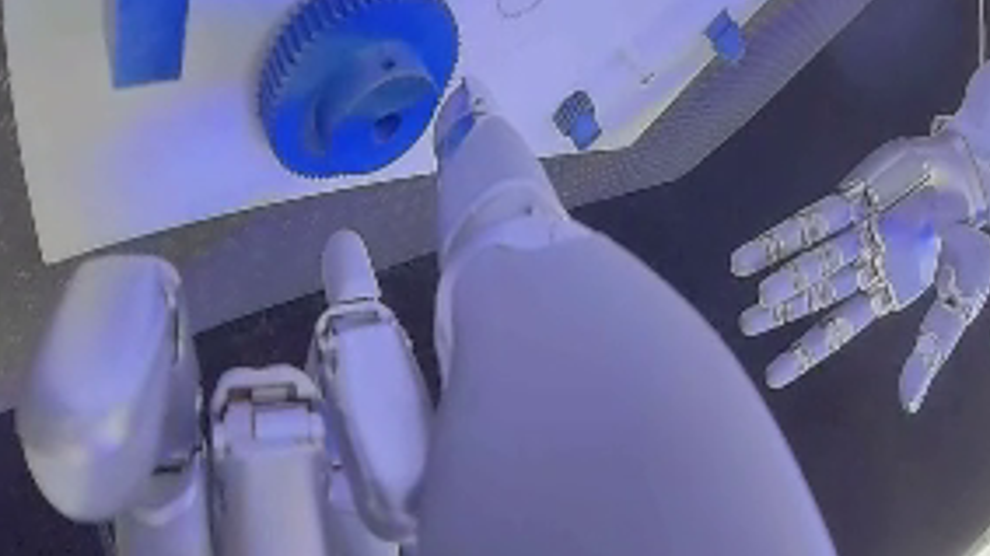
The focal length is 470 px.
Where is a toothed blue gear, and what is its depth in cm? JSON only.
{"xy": [362, 64], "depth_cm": 10.8}
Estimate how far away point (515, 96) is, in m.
0.207
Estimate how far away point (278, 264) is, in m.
0.209
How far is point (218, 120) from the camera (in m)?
0.116
